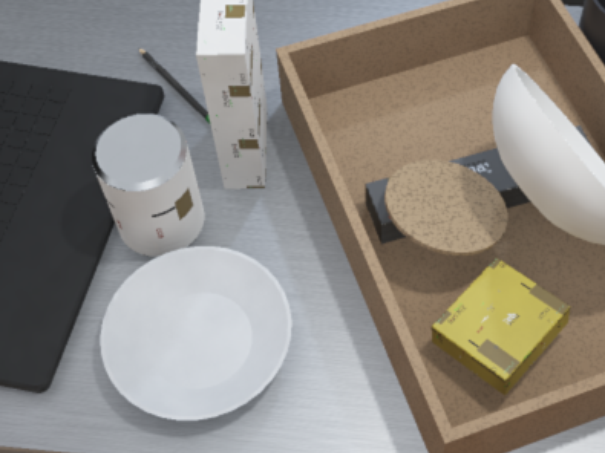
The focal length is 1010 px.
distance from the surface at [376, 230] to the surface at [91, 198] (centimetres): 24.9
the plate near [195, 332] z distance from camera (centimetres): 82.5
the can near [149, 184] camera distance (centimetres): 77.7
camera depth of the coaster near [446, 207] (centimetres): 81.4
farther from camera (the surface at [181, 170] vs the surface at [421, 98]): surface at [421, 98]
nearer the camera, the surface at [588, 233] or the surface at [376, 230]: surface at [588, 233]
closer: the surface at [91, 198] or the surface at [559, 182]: surface at [559, 182]
